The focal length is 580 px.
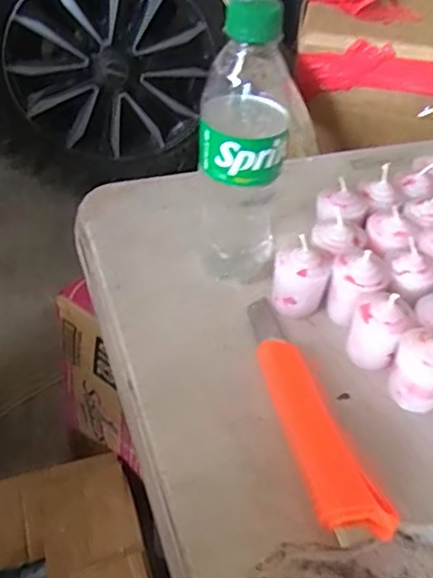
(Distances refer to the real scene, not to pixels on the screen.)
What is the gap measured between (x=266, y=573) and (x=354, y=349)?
147mm

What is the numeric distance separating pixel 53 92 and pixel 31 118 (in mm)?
99

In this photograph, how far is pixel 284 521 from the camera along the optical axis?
0.309 metres

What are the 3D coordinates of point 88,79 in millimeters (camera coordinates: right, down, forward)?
(-321, -532, 1503)

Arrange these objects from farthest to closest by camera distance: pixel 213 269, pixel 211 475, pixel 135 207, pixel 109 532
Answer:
pixel 109 532 → pixel 135 207 → pixel 213 269 → pixel 211 475

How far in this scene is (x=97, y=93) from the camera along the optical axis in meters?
1.533

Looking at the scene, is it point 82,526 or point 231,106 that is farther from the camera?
point 82,526

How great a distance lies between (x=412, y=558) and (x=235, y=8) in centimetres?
30.7

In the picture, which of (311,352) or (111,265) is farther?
(111,265)

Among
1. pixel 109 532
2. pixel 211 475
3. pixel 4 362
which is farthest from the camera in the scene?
pixel 4 362

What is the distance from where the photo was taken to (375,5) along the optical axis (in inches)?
31.27

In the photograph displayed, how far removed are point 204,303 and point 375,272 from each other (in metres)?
0.122

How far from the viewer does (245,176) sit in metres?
0.359

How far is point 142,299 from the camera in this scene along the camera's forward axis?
42.0 cm

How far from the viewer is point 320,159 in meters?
0.570

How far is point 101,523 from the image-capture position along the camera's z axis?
3.004 feet

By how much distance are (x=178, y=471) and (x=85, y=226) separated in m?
0.231

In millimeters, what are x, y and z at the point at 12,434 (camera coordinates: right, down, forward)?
(-396, 284, 1199)

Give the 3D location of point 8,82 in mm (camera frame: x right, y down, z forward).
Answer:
(-504, -508, 1470)

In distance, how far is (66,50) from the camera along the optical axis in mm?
1434

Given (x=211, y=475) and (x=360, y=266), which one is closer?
(x=211, y=475)

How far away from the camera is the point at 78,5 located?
1.372 m

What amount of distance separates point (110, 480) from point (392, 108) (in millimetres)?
703
